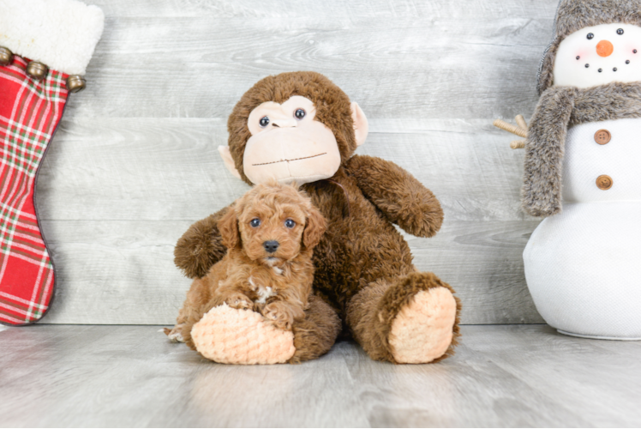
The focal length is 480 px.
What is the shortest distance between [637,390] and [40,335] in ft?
3.64

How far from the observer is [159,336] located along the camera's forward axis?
1.04m

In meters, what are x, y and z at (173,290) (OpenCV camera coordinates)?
(-0.36, 0.19, 1.18)

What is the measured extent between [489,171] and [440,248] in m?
0.23

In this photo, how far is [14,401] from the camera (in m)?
0.63

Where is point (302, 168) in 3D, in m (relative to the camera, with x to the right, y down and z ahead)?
(-0.03, -0.08, 0.88)

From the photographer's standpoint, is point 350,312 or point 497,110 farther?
point 497,110

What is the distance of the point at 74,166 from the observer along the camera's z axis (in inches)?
46.6

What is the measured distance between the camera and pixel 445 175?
119 centimetres

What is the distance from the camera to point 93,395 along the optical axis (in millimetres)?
650

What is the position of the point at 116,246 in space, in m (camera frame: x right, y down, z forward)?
(-0.50, 0.08, 1.18)

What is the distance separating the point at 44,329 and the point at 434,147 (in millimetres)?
1016

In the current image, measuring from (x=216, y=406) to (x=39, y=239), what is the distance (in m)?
0.76

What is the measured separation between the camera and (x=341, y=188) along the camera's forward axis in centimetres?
97

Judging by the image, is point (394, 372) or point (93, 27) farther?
point (93, 27)

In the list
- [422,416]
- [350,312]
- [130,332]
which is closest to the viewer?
[422,416]

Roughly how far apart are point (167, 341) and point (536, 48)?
112 centimetres

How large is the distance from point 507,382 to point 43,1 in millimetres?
1211

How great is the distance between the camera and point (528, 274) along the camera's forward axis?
101 centimetres

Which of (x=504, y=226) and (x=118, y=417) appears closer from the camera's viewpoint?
(x=118, y=417)

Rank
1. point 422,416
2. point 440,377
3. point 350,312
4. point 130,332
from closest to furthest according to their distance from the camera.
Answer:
point 422,416 → point 440,377 → point 350,312 → point 130,332

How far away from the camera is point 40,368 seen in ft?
2.57

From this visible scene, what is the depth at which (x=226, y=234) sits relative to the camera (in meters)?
0.81
